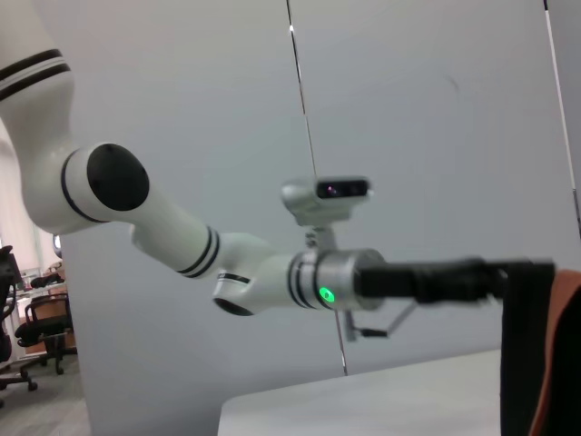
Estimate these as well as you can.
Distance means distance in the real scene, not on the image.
Euclidean distance pixel (154, 117) to pixel (141, 48): 10.3 cm
Euclidean distance pixel (84, 343) to pixel (464, 114): 67.9 cm
Euclidean distance pixel (328, 162) to pixel (340, 167): 2.2 cm
pixel (328, 162) distance from lens: 86.0 cm
depth of pixel (340, 167): 86.3 cm
camera depth of pixel (464, 114): 88.1 cm
pixel (84, 343) z distance from camera: 81.6 cm
